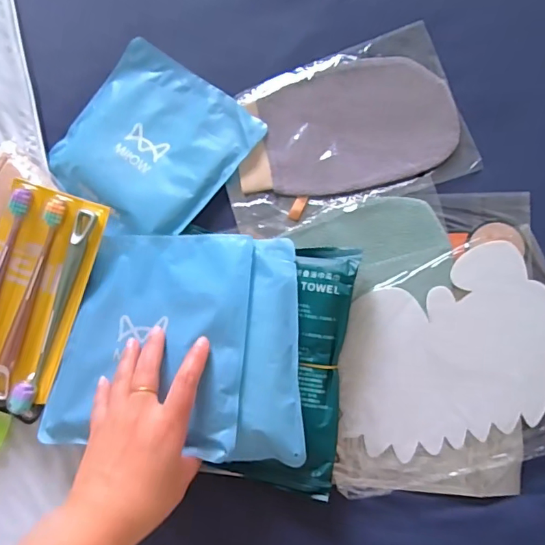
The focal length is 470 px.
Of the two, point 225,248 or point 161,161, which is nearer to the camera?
point 225,248

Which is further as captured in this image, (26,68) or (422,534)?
(26,68)

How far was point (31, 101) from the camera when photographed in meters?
0.485

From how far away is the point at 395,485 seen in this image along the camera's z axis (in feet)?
1.277

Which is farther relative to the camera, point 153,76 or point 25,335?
point 153,76

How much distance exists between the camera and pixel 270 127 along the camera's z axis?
0.449m

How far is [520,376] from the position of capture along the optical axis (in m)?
0.389

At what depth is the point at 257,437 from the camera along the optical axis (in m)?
0.376

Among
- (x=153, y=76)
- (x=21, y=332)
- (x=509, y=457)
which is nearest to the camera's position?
(x=509, y=457)

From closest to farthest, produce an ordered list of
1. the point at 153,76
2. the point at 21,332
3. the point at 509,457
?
the point at 509,457, the point at 21,332, the point at 153,76

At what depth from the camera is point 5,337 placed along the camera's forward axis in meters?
0.427

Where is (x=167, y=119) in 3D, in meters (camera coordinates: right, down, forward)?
(-0.104, -0.152, 0.469)

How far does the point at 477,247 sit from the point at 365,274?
9.7 cm

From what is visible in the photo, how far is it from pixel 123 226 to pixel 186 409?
199 mm

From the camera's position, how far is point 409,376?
0.404 m

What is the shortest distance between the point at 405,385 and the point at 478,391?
2.30 inches

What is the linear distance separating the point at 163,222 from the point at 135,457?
0.712ft

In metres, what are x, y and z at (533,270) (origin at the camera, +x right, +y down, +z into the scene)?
(0.219, -0.001, 0.396)

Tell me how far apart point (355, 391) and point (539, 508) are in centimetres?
17.0

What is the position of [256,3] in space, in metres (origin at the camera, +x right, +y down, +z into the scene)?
(-0.016, -0.271, 0.476)

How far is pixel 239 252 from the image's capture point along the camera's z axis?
0.400 meters

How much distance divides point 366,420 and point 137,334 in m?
0.211

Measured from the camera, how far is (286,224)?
1.425 ft
